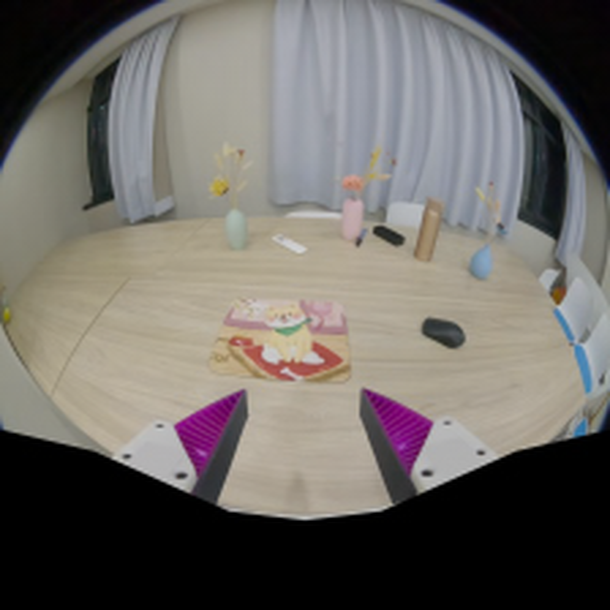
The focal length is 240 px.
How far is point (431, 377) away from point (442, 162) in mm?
1280

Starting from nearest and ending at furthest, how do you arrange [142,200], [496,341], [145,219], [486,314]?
[496,341], [486,314], [142,200], [145,219]

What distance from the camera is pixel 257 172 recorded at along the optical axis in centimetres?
120.7

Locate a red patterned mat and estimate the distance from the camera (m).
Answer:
(287,341), 0.453 m

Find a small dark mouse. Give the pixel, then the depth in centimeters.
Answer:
(442, 333), 44.3 centimeters

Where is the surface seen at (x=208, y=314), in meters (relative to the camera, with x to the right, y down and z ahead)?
(-0.217, 0.024, 0.505)

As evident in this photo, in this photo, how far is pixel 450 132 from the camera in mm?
896

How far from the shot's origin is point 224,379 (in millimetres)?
384

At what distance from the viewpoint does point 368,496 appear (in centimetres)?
23.6

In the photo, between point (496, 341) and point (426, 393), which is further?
point (496, 341)

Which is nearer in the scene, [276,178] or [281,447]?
[281,447]

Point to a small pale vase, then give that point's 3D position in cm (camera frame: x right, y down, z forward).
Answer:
(238, 230), at (-20.2, -22.3, 67.9)

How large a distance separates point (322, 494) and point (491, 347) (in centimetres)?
49.4

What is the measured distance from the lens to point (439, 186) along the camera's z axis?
3.724ft

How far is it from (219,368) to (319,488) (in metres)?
0.264

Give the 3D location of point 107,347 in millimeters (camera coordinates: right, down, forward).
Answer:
(-464, 102, 404)

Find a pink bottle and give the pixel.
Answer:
[355, 213]

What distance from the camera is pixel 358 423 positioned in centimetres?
33.0

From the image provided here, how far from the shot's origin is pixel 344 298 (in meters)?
0.562

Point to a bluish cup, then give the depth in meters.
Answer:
(483, 262), 0.610 meters

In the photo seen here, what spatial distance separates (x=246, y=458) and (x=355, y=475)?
0.157 m

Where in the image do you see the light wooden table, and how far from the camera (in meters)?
[164,300], 0.537 meters

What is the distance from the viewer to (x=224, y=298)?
0.550 meters
